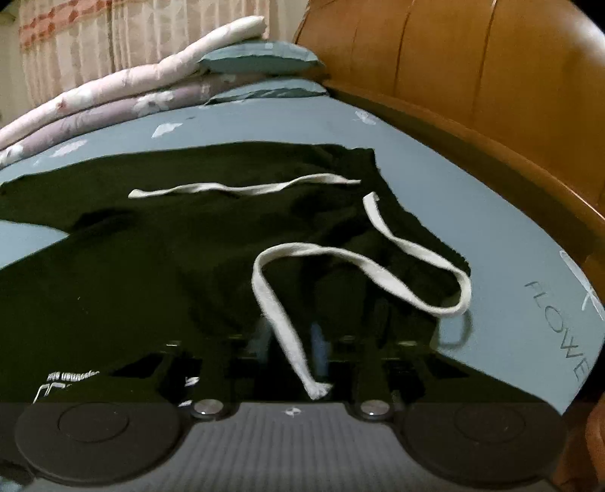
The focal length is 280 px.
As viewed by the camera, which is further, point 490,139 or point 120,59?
point 120,59

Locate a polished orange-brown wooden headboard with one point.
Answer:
(472, 76)

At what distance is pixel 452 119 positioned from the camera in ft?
1.282

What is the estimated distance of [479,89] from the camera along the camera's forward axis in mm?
313

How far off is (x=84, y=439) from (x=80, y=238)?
0.285 meters

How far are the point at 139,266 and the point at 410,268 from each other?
0.206m

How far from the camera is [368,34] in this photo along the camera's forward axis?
0.580 metres

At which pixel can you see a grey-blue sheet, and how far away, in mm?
(434, 181), 339 mm

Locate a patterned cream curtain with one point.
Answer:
[113, 41]

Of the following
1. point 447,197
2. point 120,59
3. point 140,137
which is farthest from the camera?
point 120,59

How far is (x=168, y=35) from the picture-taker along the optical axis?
158.1 cm

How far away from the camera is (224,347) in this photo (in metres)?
0.089

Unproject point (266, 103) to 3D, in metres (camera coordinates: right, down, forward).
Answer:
(-0.083, -0.485, 0.774)

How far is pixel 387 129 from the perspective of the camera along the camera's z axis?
53.3 cm

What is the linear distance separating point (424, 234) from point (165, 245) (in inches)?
8.20

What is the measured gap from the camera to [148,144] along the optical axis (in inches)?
19.73

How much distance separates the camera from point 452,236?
0.243m

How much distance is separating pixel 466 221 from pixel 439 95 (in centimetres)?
30.9

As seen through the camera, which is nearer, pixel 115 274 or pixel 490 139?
pixel 115 274

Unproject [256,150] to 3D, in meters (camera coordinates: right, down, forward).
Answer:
(-0.053, -0.157, 0.379)
